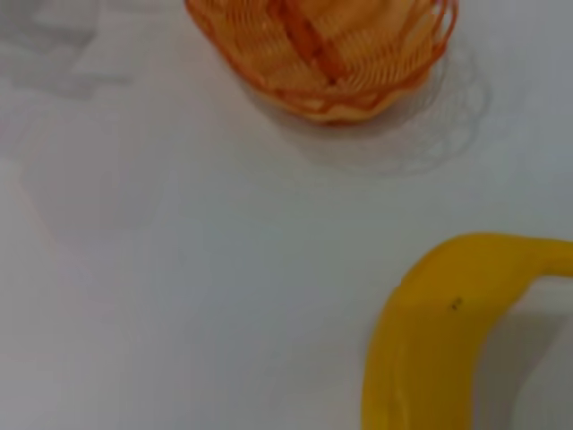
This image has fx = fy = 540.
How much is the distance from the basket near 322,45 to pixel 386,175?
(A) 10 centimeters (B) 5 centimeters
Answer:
A
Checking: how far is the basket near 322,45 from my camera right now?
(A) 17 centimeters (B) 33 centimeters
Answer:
B
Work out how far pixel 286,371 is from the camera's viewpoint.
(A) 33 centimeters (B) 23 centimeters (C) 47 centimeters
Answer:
B
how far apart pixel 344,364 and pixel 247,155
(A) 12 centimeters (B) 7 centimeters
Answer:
A
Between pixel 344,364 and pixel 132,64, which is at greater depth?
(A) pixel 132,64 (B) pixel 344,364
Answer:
A
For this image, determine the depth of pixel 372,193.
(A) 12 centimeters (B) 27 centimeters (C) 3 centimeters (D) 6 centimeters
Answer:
B
